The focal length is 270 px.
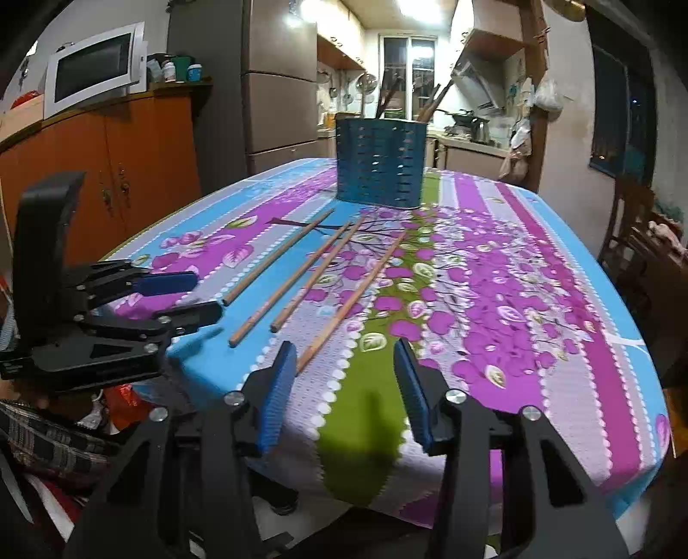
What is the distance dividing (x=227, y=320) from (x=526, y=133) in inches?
68.11

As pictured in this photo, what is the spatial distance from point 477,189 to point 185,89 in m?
1.112

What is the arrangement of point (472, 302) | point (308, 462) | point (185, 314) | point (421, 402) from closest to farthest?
point (421, 402) → point (308, 462) → point (185, 314) → point (472, 302)

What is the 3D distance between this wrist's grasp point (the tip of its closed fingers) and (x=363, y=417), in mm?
41

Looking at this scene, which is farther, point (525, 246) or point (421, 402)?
point (525, 246)

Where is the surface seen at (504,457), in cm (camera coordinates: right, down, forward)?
(5.2, 5.6, 6.0)

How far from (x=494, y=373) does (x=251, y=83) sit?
1.123 metres

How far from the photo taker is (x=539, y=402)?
12.9 cm

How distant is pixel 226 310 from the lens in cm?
21.1

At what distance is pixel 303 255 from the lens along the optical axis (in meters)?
0.284

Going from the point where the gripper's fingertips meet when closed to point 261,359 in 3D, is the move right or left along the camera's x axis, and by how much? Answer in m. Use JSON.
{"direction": "left", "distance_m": 0.059}

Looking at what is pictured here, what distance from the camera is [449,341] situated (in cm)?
18.1

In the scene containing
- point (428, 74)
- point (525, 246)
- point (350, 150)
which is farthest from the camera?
point (428, 74)

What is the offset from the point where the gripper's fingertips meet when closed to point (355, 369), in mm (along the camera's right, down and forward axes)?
(5, 18, 36)

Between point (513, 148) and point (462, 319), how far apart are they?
1609 millimetres

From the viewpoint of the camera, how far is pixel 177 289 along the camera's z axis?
0.632 ft

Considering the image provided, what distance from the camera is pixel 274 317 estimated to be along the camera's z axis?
0.206 metres

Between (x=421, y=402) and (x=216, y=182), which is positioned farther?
(x=216, y=182)

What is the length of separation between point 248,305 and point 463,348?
6.95 inches

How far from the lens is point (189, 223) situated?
1.266 ft

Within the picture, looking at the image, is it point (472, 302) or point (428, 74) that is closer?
point (472, 302)

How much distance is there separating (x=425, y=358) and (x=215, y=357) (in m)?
0.149

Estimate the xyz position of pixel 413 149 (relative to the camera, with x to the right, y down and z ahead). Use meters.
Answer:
(0.101, -0.199, 0.345)

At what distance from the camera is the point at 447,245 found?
0.304 m

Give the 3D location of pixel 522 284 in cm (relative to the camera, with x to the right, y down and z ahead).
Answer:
(18.8, 0.0, 23.6)

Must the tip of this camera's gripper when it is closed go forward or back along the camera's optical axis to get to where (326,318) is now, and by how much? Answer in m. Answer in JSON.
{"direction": "forward", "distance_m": 0.075}

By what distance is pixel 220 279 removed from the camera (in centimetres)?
24.8
